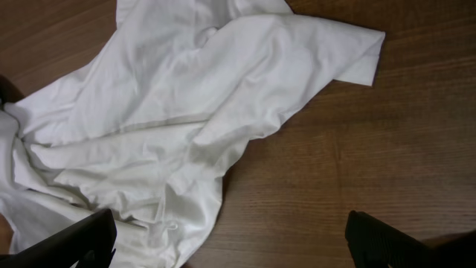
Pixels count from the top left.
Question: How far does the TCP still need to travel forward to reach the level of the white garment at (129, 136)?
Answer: Approx. 7.4 inches

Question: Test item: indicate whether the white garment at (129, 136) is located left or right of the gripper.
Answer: Left

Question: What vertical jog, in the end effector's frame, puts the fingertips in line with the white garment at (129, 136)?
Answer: 2.1 inches down

